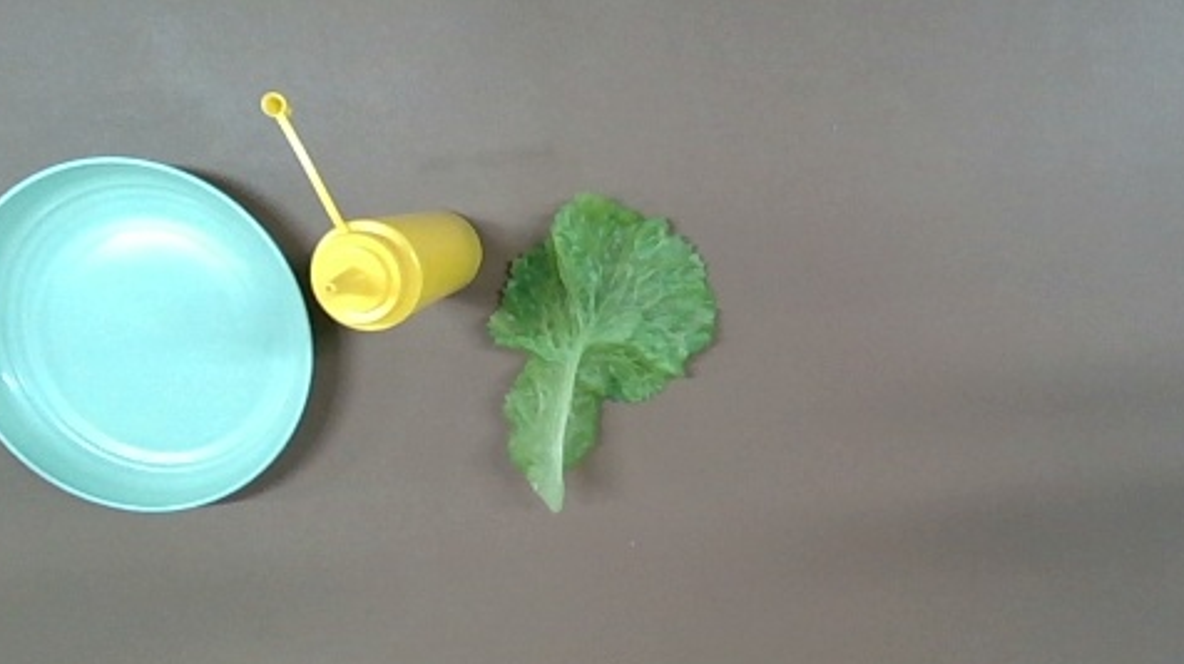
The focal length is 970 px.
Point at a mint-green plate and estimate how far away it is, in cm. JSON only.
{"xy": [128, 317], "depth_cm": 54.8}
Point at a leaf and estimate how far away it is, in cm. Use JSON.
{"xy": [610, 304], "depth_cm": 53.5}
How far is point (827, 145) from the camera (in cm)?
53.5
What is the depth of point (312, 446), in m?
0.57
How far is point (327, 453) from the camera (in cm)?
56.9
